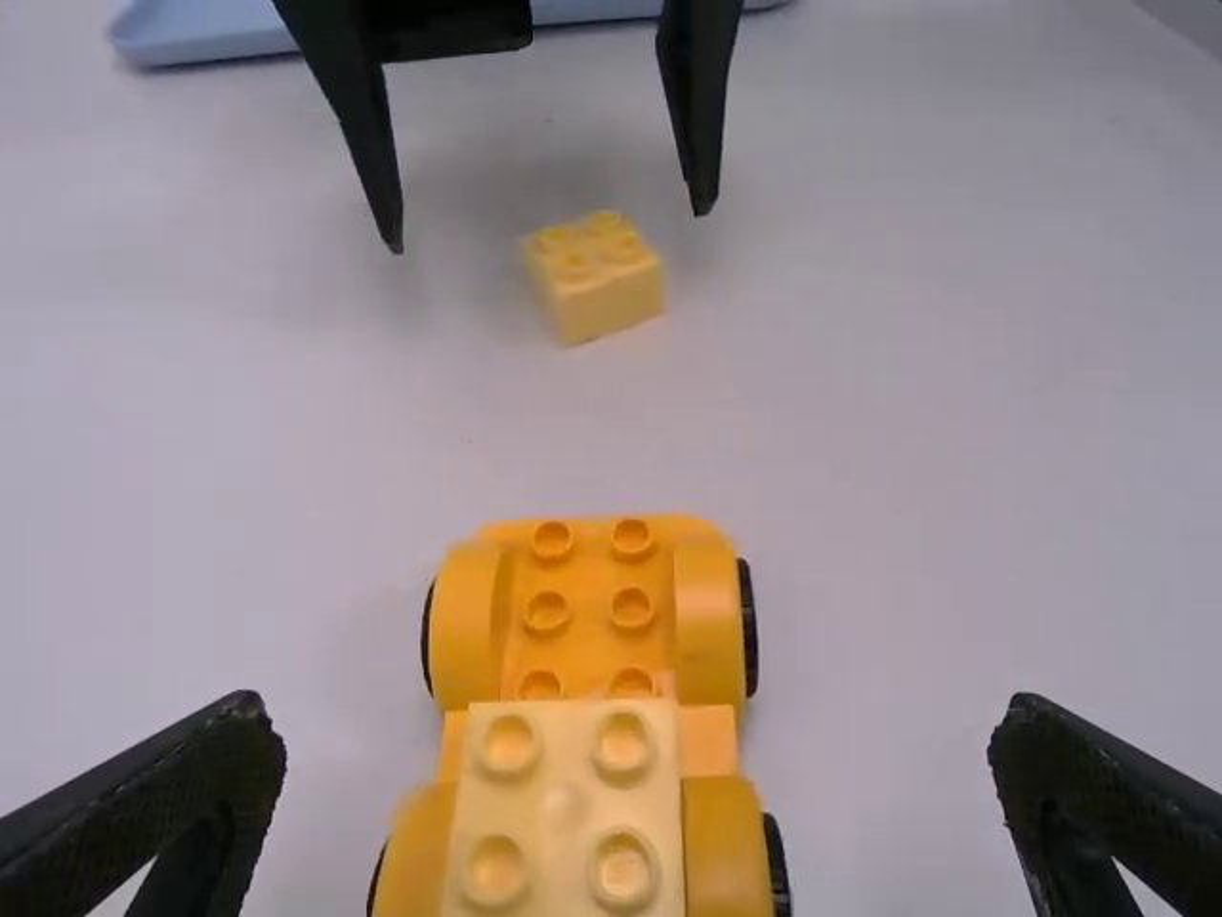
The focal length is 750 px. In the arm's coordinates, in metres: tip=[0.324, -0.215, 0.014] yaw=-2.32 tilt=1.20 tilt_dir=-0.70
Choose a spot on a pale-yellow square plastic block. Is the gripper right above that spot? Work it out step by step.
Pale-yellow square plastic block: at (566, 812)
Spot straight below the gripper: (642, 769)
Gap right in the picture ≈ -0.011 m
Gap up in the picture ≈ -0.005 m
Picture right, in the arm's axes = (cos(yaw), sin(yaw)) = (cos(-2.32), sin(-2.32)) = (-0.681, -0.732)
Picture up, in the arm's axes = (-sin(yaw), cos(yaw)) = (0.732, -0.681)
Move = gap right · picture right + gap up · picture up = -0.011 · (-0.681, -0.732) + (-0.005) · (0.732, -0.681) = (0.004, 0.011) m
Target = tip + move = (0.324, -0.215) + (0.004, 0.011) = (0.328, -0.204) m
Distance to move = √(0.004² + 0.011²) = 0.012 m
Lined up (within 0.02 m)? 0.012 < 0.02, so yes
